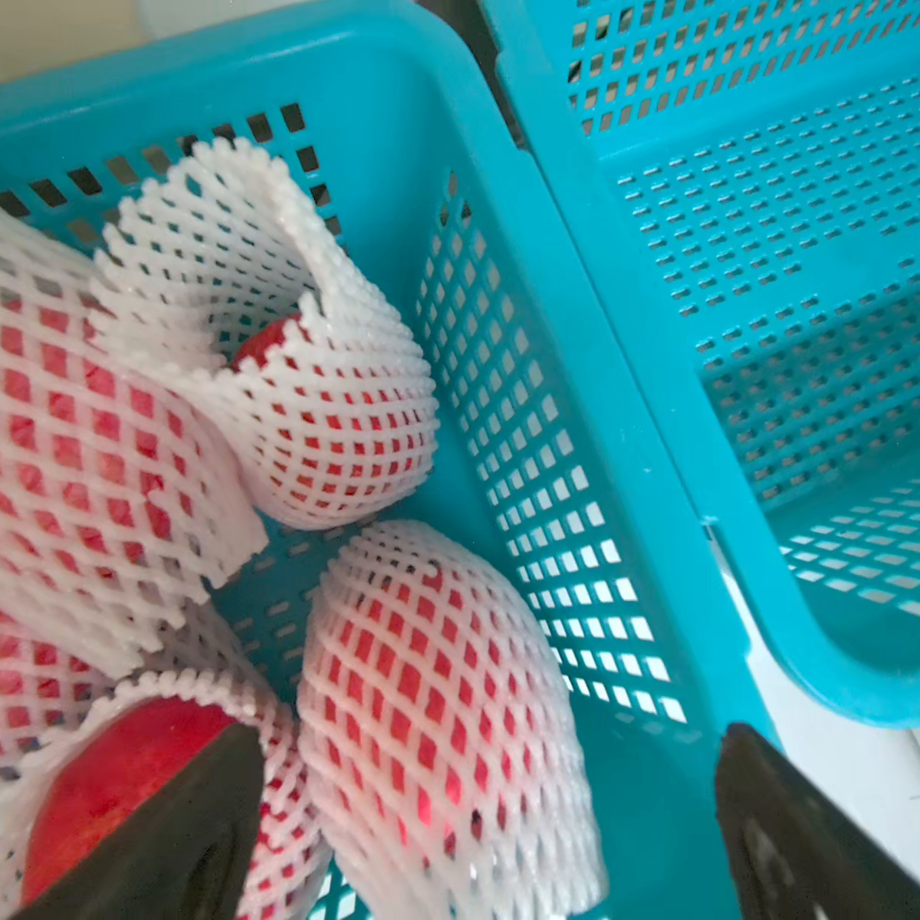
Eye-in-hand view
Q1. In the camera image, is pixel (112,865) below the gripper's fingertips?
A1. Yes.

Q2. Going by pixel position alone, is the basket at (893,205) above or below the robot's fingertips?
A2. In the frame, the basket at (893,205) is above the robot's fingertips.

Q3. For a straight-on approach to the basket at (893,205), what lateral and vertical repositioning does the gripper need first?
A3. 21.8 cm right and 7.6 cm up in the tool frame.

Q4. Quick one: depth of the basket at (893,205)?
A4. Maybe 27.7 cm.

